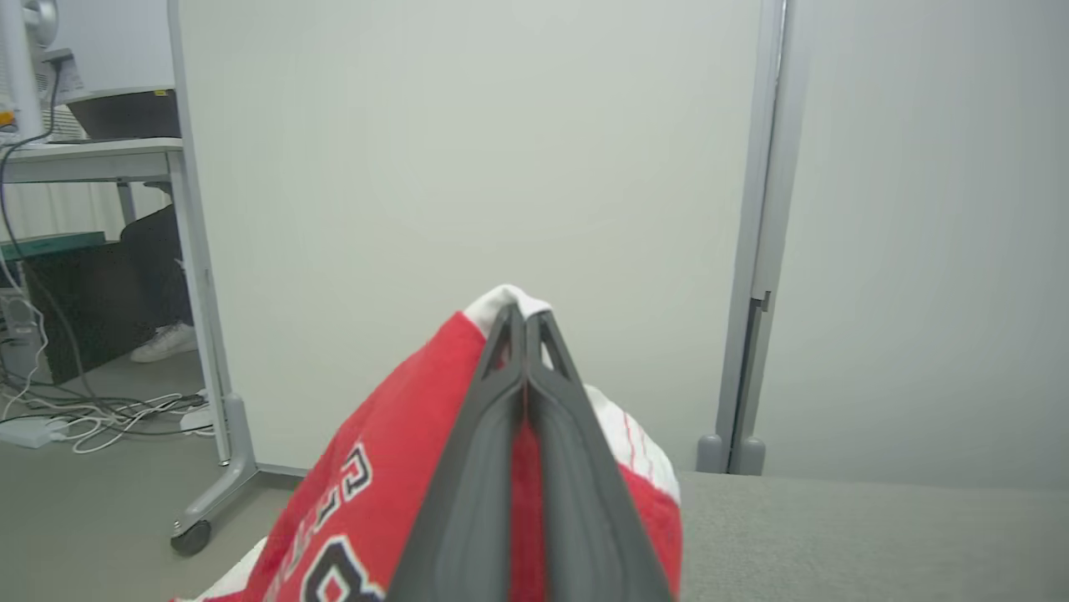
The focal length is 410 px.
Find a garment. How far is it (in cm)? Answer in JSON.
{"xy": [150, 235], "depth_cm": 140.3}
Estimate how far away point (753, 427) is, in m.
0.698
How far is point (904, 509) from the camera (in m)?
0.368
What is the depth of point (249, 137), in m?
0.707
